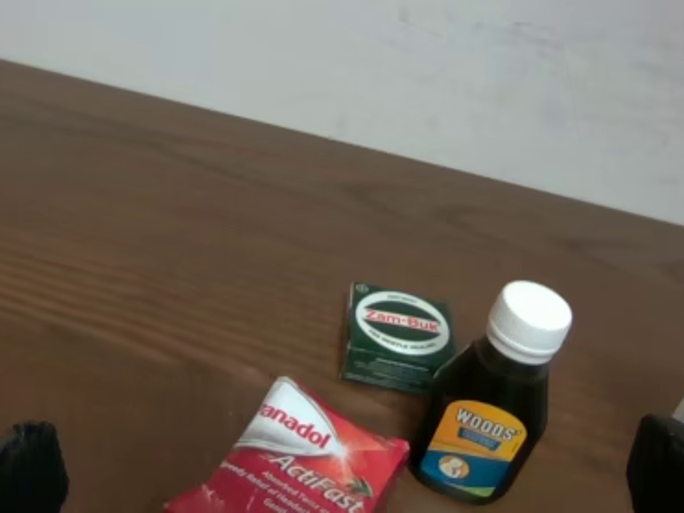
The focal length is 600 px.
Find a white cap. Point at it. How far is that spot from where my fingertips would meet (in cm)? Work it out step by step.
Where the fingertips would meet: at (326, 450), depth ~ 9.5 cm
White cap: at (531, 318), depth ~ 23.2 cm
Ahead = object depth - fingertip depth = 23.2 - 9.5 = 13.7 cm
Right of the fingertips ~ 7.8 cm
Down from the fingertips ~ -0.3 cm
Total distance = sqrt(ahead**2 + right**2 + down**2) = sqrt(13.7**2 + 7.8**2 + (-0.3)**2) = 15.8 cm
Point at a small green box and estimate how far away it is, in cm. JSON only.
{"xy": [399, 344], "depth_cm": 33.4}
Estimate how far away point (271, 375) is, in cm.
33.1
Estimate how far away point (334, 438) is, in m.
0.257
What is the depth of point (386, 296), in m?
0.366
